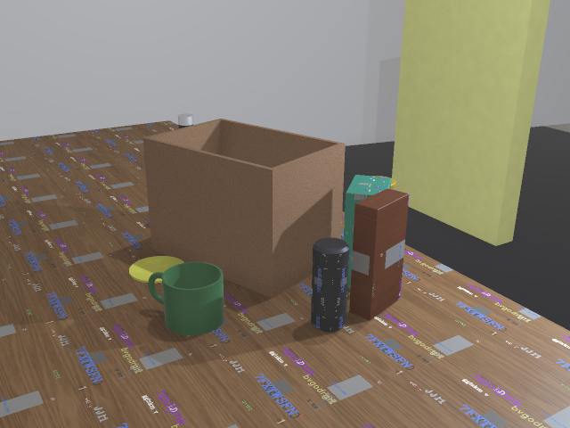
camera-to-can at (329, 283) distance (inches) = 34.9
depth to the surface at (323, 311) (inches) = 35.6
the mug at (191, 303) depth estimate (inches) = 35.0
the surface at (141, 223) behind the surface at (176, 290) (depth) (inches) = 16.5
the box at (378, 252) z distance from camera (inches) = 36.0
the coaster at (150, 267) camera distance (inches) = 43.6
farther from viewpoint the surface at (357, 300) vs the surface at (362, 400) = surface at (357, 300)
